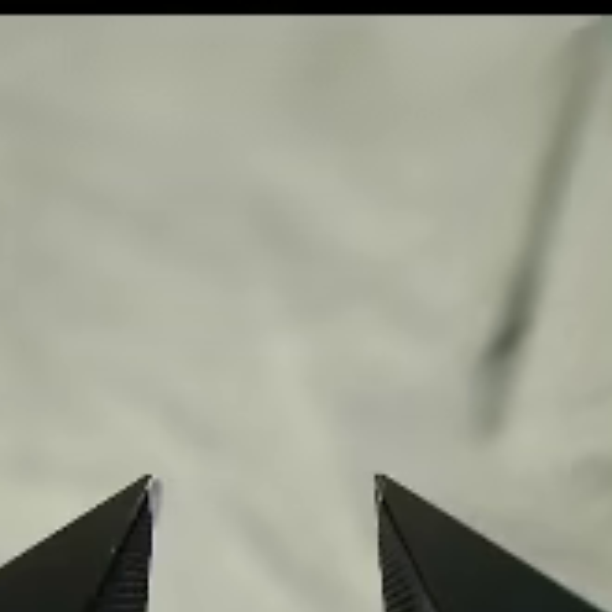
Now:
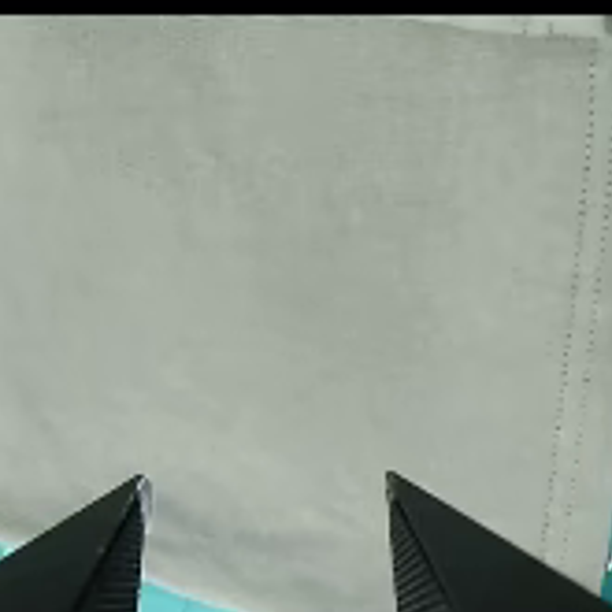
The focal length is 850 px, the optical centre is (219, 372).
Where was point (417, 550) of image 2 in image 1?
on the gripper
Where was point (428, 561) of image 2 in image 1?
on the gripper
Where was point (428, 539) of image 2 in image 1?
on the gripper
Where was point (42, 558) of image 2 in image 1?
on the gripper
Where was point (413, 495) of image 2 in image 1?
on the gripper
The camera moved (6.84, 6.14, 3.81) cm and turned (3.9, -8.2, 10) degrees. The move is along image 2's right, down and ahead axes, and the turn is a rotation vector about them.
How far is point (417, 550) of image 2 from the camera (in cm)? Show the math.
Same point in image 1: it moves with the camera, so can't triangulate
Estimated depth ≈ 14.2 cm
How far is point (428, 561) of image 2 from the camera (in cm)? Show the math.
Same point in image 1: it moves with the camera, so can't triangulate
Estimated depth ≈ 13.4 cm
